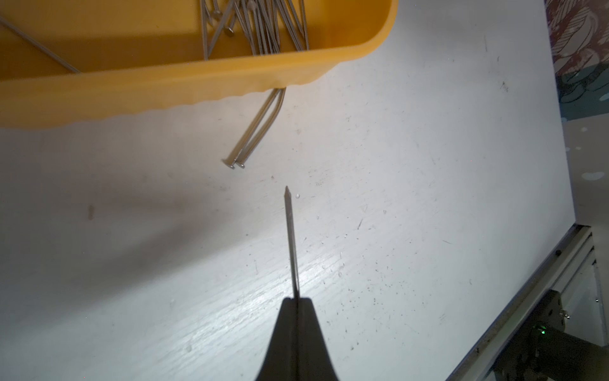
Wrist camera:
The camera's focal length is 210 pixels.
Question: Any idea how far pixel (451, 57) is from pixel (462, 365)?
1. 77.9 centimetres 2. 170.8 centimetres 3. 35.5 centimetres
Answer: 3

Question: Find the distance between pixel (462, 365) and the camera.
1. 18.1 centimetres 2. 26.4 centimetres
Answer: 2

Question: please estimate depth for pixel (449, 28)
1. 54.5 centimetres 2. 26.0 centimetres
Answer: 2

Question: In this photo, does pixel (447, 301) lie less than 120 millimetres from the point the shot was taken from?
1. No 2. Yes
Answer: 1

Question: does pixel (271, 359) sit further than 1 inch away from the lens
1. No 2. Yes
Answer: 2

